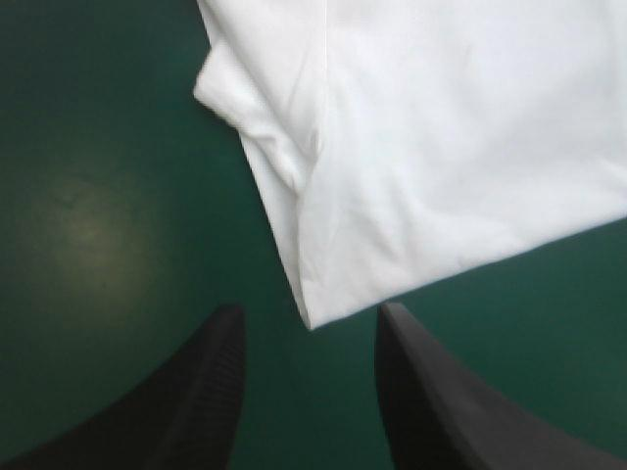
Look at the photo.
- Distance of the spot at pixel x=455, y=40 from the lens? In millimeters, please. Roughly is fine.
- About 196 mm.
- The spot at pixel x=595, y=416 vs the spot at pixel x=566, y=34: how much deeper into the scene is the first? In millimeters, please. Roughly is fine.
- The spot at pixel x=595, y=416 is farther by 38 mm.
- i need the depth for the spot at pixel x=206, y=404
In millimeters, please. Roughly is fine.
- Depth: 82 mm.
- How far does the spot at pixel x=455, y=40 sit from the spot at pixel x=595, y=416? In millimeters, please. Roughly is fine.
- It's about 191 mm.
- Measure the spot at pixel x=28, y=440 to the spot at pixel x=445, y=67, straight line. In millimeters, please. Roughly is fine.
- That's roughly 248 mm.
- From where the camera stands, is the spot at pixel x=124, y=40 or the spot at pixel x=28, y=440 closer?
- It looks like the spot at pixel x=124, y=40 is nearer.
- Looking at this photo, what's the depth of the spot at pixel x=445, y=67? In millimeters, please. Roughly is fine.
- Approximately 198 mm.
